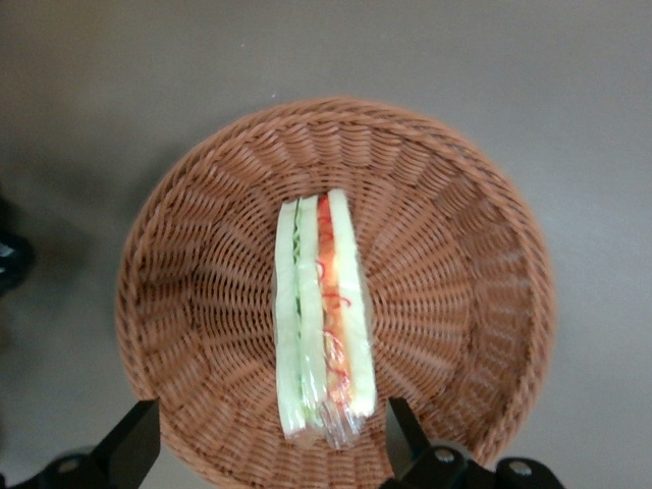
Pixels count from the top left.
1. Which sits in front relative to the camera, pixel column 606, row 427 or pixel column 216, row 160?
Pixel column 216, row 160 is closest.
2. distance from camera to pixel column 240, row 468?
Its depth is about 29.1cm.
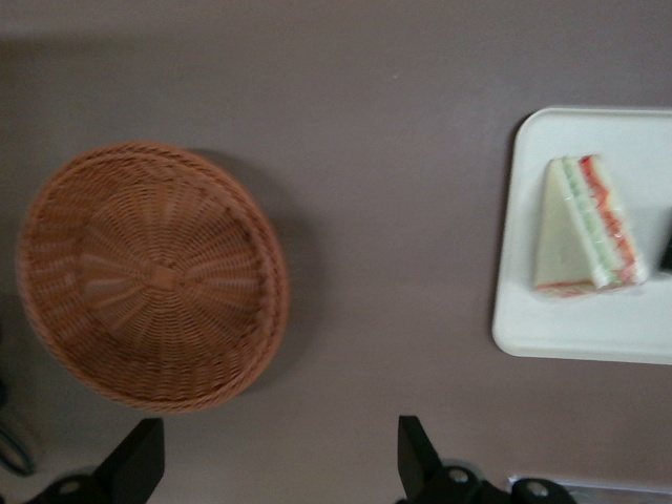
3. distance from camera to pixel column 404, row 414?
Its depth is about 49.3cm.
